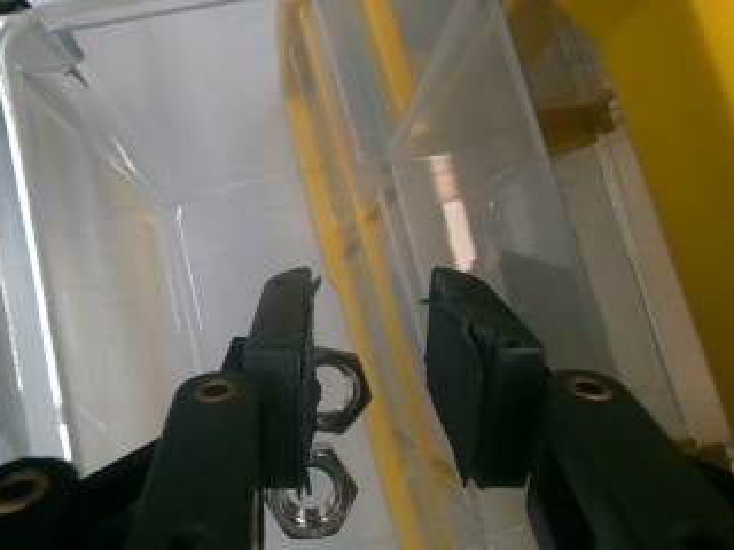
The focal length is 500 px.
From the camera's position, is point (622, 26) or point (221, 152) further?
point (221, 152)

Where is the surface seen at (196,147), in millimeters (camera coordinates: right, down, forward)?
(-125, -93, 354)

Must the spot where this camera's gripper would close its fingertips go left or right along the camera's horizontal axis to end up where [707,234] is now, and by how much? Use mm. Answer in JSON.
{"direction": "right", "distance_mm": 39}

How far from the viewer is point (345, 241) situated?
34.4 centimetres

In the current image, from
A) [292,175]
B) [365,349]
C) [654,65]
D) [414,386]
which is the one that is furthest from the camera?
[292,175]

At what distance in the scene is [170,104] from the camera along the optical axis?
0.354 meters

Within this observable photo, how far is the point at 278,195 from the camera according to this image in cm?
36.1

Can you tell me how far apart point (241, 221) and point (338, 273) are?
0.260ft

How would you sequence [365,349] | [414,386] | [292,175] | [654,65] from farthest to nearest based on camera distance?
1. [292,175]
2. [365,349]
3. [414,386]
4. [654,65]

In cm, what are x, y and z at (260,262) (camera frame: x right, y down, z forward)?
(-7.7, -0.9, 35.2)

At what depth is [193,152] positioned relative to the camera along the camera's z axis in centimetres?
35.4

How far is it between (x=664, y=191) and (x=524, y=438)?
0.038m

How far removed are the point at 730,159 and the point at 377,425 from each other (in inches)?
11.85

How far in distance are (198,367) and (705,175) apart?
0.326 m

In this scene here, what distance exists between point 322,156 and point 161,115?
121mm

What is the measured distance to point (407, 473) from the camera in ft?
1.035

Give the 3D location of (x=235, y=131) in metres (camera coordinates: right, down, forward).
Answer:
(-0.098, -0.106, 0.361)

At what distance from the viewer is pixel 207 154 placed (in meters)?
0.355

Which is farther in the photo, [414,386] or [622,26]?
[414,386]

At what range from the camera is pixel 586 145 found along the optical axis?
17.0cm

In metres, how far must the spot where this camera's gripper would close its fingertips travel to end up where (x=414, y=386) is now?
0.130

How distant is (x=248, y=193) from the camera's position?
357 millimetres

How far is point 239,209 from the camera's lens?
35.5 centimetres

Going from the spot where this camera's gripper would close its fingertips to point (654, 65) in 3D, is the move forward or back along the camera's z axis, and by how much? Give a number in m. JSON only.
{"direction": "back", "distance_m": 0.053}

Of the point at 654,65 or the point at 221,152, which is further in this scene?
the point at 221,152

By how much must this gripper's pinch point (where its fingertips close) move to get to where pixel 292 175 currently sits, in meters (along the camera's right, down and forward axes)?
(-0.055, -0.080, 0.252)
